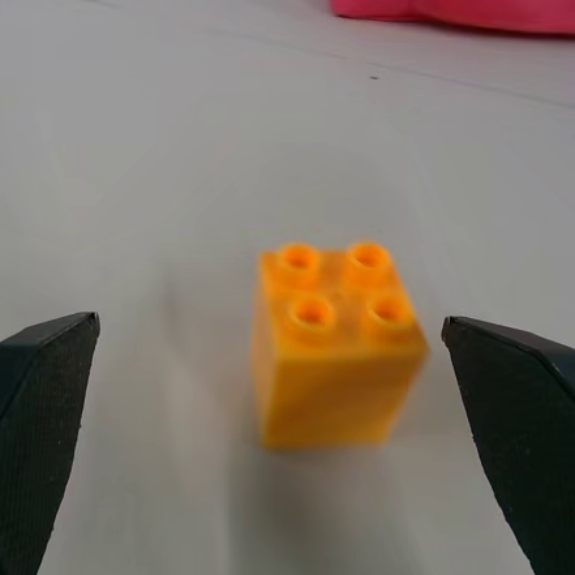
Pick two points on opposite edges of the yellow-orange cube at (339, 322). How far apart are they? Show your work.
Physical size ≈ 4.5 cm
Edges: (336, 250), (344, 444)
Size in the image = √((344 − 336)² + (444 − 250)²) = 194 px
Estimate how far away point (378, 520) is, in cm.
10.6
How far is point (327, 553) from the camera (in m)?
0.102
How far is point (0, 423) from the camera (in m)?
0.062
